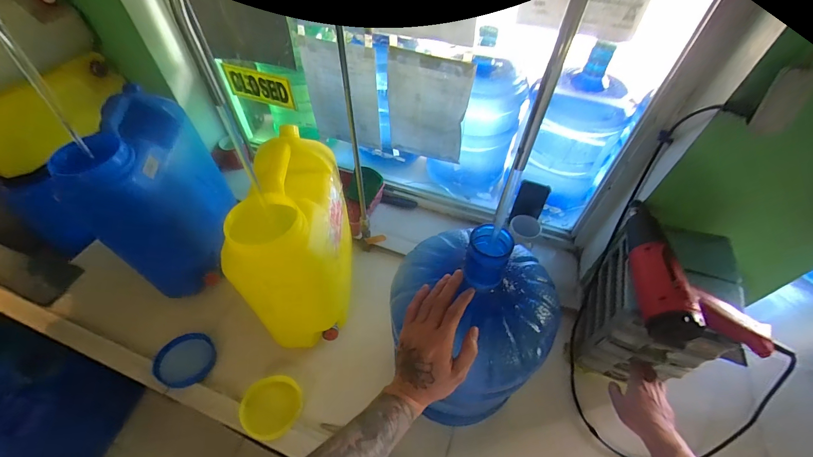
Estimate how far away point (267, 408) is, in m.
0.72
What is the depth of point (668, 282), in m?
0.55
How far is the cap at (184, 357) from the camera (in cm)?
79.2
